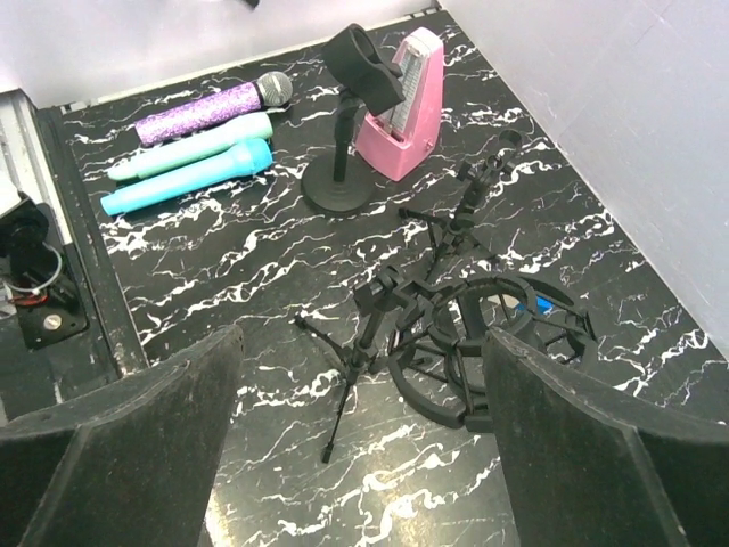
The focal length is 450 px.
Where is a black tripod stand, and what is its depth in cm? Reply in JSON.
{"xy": [476, 193], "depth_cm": 46.8}
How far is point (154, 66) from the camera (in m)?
0.73
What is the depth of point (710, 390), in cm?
60.7
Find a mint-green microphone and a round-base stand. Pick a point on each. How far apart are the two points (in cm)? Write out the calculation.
Mint-green microphone: at (244, 128), depth ≈ 64.1 cm
Round-base stand: at (333, 198), depth ≈ 64.3 cm
Gap in the image plane ≈ 16.4 cm
Depth gap = 64.3 - 64.1 = 0.2 cm
Straight-line distance = √(gap in the image plane² + depth gap²) = √(16.4² + 0.2²) = 16.4 cm
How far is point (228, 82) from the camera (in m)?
0.73
